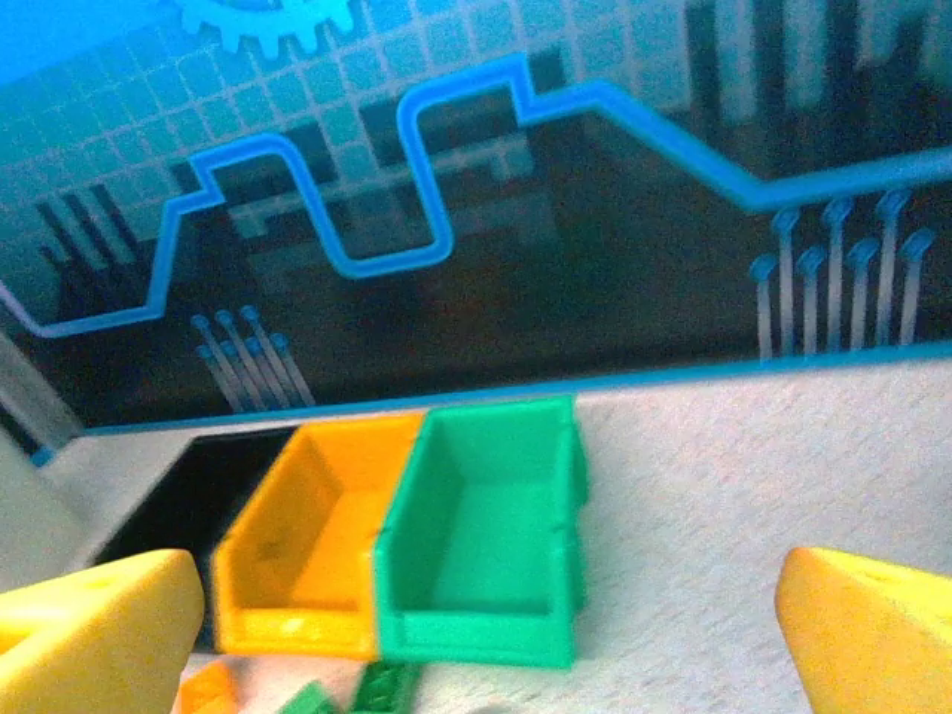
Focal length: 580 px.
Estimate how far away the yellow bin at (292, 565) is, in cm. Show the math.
Actual span ≈ 18.0 cm
Edge pixels: (286, 653), (330, 423)
Span in pixels = √((330 − 286)² + (653 − 423)²) = 234 px
Distance = focal length × actual span / span in pixels = 580 × 18.0 / 234 = 44.6 cm
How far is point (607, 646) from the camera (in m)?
0.35
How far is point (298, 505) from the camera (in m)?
0.47
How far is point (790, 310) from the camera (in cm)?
50.5
